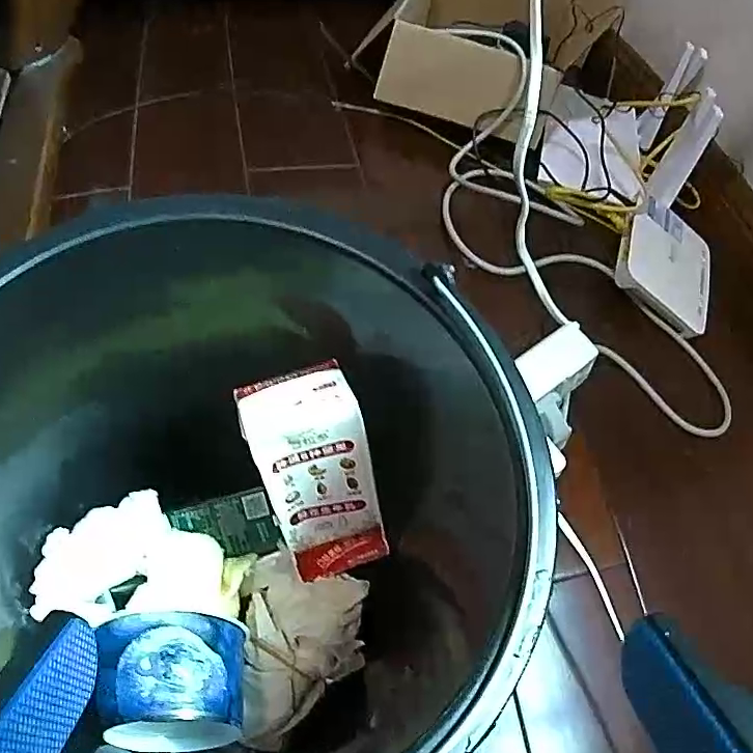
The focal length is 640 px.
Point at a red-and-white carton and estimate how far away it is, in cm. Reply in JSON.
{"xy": [314, 467], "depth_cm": 28.8}
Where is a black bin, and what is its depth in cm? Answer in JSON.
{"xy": [514, 383], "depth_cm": 21.6}
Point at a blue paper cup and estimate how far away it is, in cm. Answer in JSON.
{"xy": [169, 675], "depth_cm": 25.8}
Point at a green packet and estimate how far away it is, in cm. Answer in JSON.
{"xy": [224, 519], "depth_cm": 37.7}
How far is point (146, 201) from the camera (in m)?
0.24
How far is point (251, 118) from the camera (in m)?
0.64
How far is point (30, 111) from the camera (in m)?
0.50
